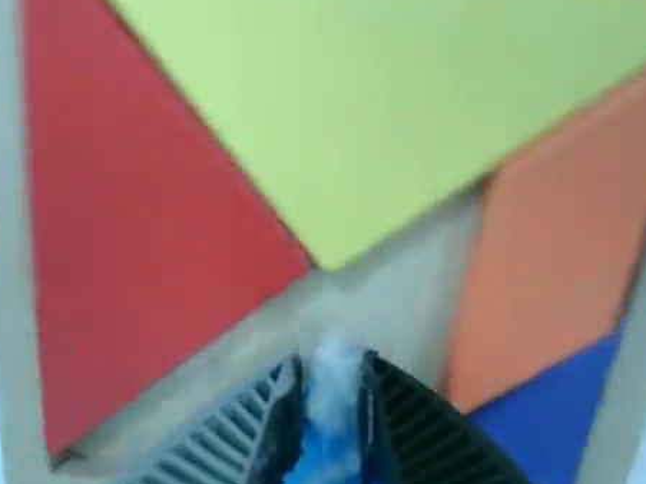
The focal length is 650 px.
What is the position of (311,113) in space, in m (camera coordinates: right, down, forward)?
(-0.002, -0.021, 0.105)

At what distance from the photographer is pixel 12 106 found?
4.40 inches

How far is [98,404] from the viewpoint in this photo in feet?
0.422

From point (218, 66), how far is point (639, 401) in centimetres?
9.4

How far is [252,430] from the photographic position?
0.104 m

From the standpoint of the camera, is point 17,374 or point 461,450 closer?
point 461,450

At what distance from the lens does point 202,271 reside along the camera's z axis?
116 mm

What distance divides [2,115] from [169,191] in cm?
3.1

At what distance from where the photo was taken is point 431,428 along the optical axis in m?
0.102

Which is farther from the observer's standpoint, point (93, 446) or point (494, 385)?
point (93, 446)

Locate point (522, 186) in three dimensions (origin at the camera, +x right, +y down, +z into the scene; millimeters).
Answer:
(32, -9, 103)

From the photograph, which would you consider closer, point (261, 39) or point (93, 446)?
point (261, 39)

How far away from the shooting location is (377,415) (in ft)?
0.353

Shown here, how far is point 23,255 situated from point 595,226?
100 millimetres

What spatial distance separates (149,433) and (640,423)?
97 millimetres

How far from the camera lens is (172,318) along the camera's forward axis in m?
0.120

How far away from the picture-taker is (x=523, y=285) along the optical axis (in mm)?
109

